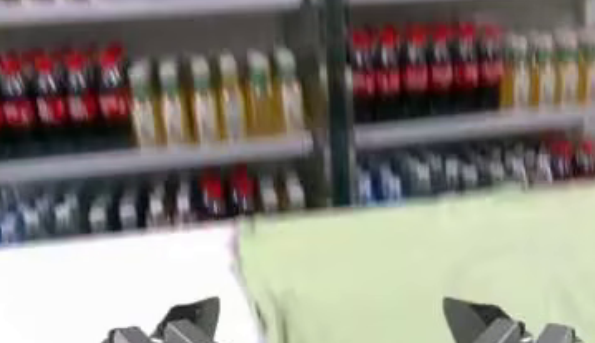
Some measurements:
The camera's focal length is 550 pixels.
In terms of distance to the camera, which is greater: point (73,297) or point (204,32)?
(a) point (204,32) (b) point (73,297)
(a)
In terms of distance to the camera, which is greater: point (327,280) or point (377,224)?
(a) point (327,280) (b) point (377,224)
(b)
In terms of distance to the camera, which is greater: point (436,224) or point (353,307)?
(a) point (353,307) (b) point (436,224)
(b)
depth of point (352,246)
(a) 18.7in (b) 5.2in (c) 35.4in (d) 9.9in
(a)
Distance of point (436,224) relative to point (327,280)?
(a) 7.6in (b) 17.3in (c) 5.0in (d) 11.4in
(c)
